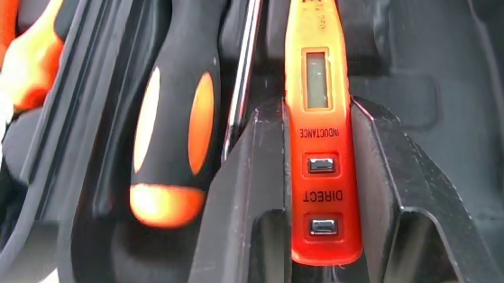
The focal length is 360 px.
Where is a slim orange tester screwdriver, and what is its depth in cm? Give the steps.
Pixel: (316, 90)
Opposite edges: (286, 81), (347, 79)
Span in the image = √((347 − 286)² + (81 − 79)²) = 61 px
True span ≈ 1.6 cm
Distance = focal length × true span / span in the image = 360 × 1.6 / 61 = 9.4 cm
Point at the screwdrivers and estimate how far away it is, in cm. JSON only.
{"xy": [176, 134], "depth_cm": 10.7}
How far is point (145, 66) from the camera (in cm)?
11.9
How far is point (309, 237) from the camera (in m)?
0.080
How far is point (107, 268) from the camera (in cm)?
10.3
